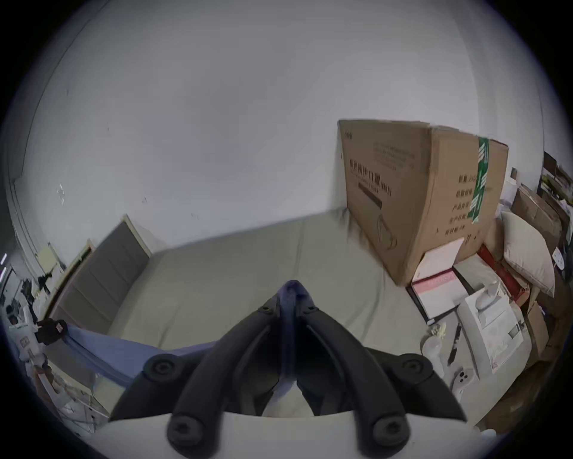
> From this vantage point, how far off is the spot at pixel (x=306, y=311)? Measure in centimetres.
8.8
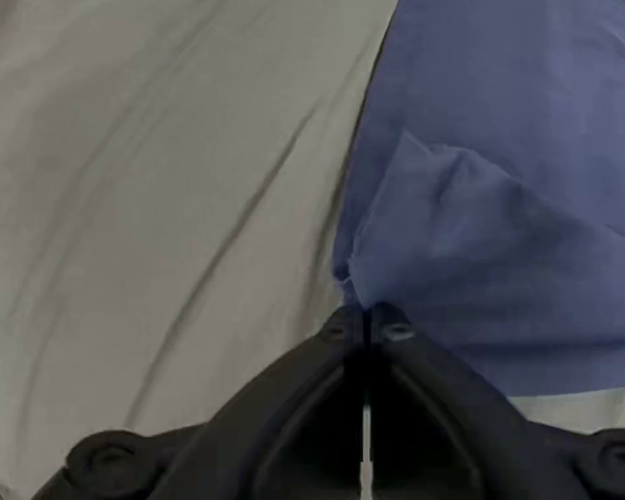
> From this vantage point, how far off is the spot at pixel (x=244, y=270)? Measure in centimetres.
16.5
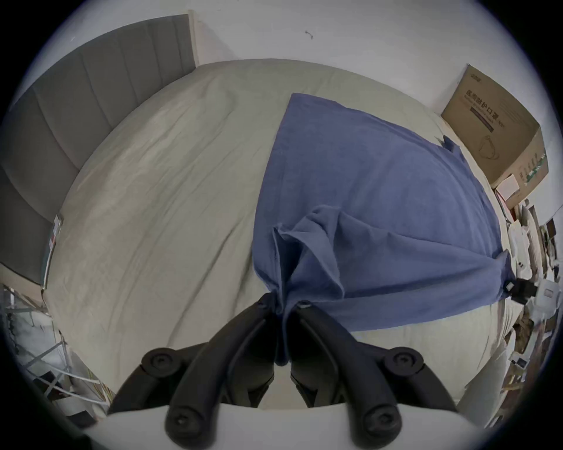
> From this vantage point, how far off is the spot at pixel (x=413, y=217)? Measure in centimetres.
16.7
